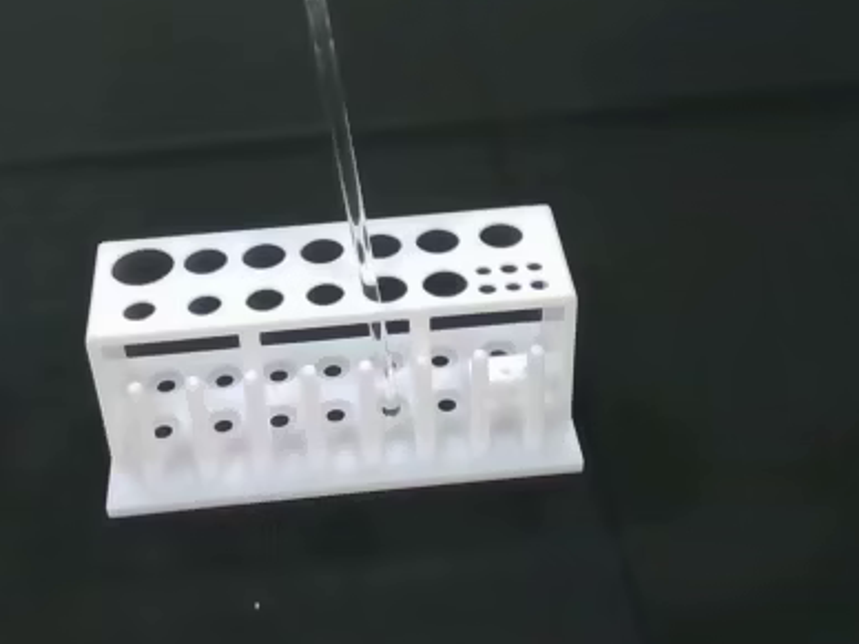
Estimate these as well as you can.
the rack major axis length (m): 0.23
the rod depth estimate (m): 0.59
the rack width (m): 0.13
direct distance the rod located at (x=344, y=151)–the rack located at (x=122, y=419) (m): 0.18
